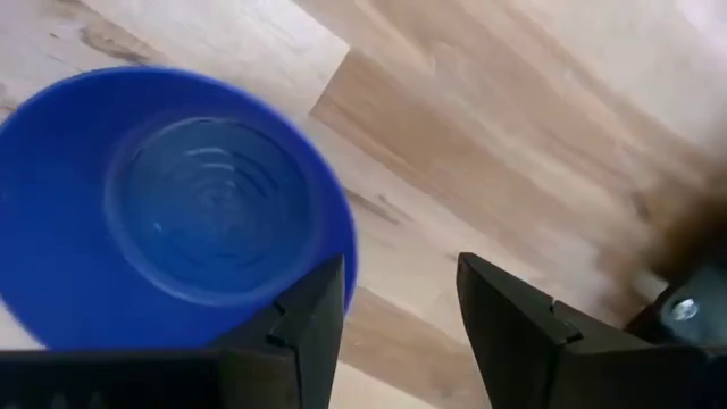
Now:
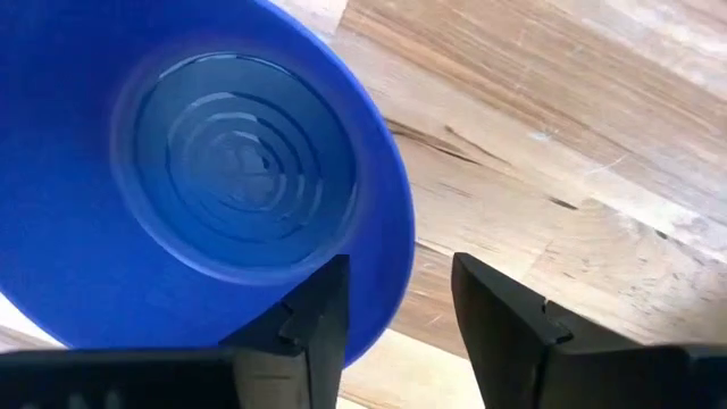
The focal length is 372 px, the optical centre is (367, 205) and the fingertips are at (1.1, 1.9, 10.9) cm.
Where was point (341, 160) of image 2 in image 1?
[301, 205]
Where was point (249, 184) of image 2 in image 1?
[222, 221]
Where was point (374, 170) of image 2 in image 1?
[327, 214]
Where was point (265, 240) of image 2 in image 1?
[231, 270]
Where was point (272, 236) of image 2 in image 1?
[237, 267]
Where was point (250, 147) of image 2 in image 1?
[227, 190]
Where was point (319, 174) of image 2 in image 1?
[282, 214]
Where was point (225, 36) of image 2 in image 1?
[213, 108]
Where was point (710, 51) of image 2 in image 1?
[549, 170]
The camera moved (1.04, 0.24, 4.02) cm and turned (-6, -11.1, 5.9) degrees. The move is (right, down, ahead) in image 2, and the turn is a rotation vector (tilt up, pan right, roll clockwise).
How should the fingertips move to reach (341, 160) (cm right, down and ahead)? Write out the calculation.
In image 1: (301, 205)
Lens distortion: small
Corrected for the turn = (301, 205) rotated by (6, 11.1, -5.9) degrees = (372, 169)
Shift in x = 372 - 341 = 31 px
Pixels from centre = 372 - 367 = 5 px
Depth = (focal length × move right - pixels from centre × move ahead) / shift = (372 × 1.04 - 5 × 4.02) / 31 = (386.88 - 20.1) / 31 = 366.78 / 31 = 11.8 cm
Right of the camera = (x - centre x) × depth / focal length = (341 - 367) × 11.8 / 372 = -0.8 cm
Down from the camera = (y - centre y) × depth / focal length = (160 - 205) × 11.8 / 372 = -1.4 cm
Offset = (right, down, depth) - fingertips = (-0.8, -1.4, 11.8) - (1.1, 1.9, 10.9) = (-1.9, -3.3, 0.9) cm
If I closed now, would that point be between the fingertips? no
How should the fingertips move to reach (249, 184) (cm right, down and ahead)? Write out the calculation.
In image 1: (222, 221)
Lens distortion: small
Corrected for the turn = (222, 221) rotated by (6, 11.1, -5.9) degrees = (300, 193)
Shift in x = 300 - 249 = 51 px
Pixels from centre = 300 - 367 = -67 px
Depth = (focal length × move right - pixels from centre × move ahead) / shift = (372 × 1.04 - (-67) × 4.02) / 51 = (386.88 - (-269.34)) / 51 = 656.22 / 51 = 12.9 cm
Right of the camera = (x - centre x) × depth / focal length = (249 - 367) × 12.9 / 372 = -4.1 cm
Down from the camera = (y - centre y) × depth / focal length = (184 - 205) × 12.9 / 372 = -0.7 cm
Offset = (right, down, depth) - fingertips = (-4.1, -0.7, 12.9) - (1.1, 1.9, 10.9) = (-5.2, -2.6, 2.0) cm
If I closed now, would that point be between the fingertips? no
